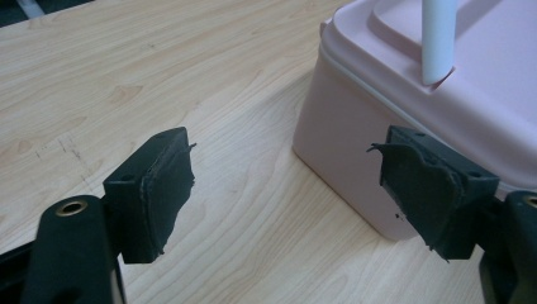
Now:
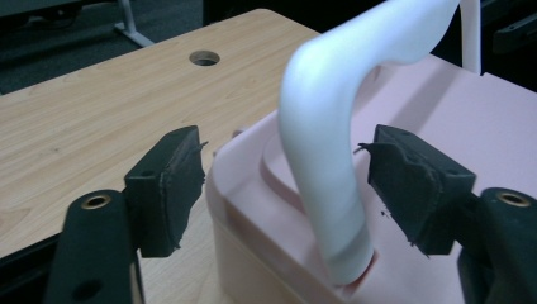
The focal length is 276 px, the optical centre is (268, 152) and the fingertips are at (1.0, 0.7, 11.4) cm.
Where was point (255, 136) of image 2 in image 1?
[363, 3]
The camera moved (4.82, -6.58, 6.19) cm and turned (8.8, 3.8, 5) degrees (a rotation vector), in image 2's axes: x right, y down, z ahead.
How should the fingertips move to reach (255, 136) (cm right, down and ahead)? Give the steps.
In image 1: (363, 3)
Lens distortion: small
Corrected for the turn = (363, 3) rotated by (-8.8, -3.8, -5) degrees = (327, 50)
Parallax in y = 50 - 136 = -86 px
Pixels from centre = 50 - 152 = -102 px
Depth = (focal length * move down - pixels from centre * move ahead) / parallax = (276 * (-6.58) - (-102) * 6.19) / (-86) = (-1816.08 - (-631.38)) / (-86) = -1184.7 / (-86) = 13.8 cm
Right of the camera = (x - centre x) * depth / focal length = (255 - 268) * 13.8 / 276 = -0.7 cm
Down from the camera = (y - centre y) * depth / focal length = (136 - 152) * 13.8 / 276 = -0.8 cm
From the fingertips = (right, down, depth) - fingertips = (-0.7, -0.8, 13.8) - (1.0, 0.7, 11.4) = (-1.7, -1.5, 2.4) cm
Would the fingertips close on that exact spot? no
